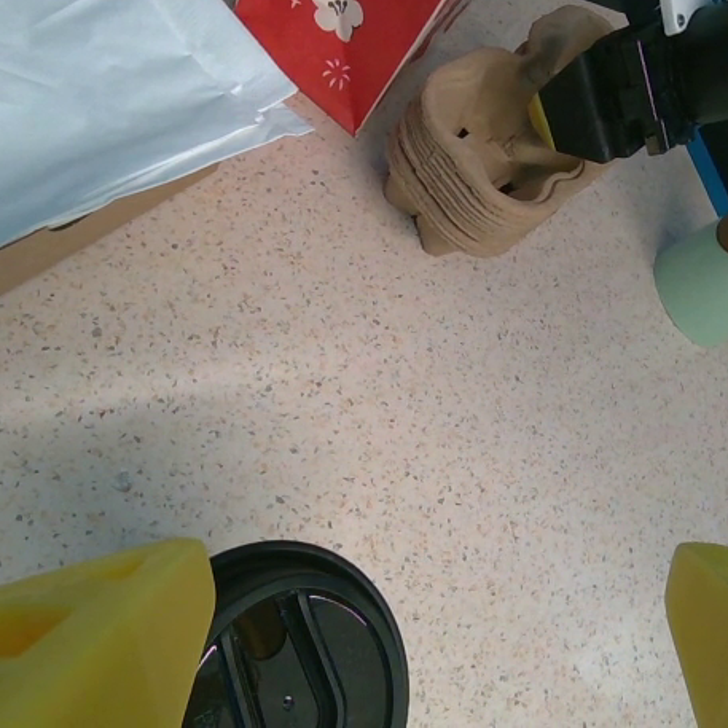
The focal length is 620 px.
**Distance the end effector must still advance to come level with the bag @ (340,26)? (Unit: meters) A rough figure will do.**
0.37 m

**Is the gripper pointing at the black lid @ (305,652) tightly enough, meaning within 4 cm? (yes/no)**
no

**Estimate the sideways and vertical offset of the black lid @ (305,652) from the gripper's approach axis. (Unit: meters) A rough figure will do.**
left by 0.04 m, down by 0.09 m

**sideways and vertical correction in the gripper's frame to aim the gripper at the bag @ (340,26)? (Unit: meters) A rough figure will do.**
left by 0.06 m, up by 0.08 m

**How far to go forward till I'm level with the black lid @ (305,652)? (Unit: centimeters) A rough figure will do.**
5 cm

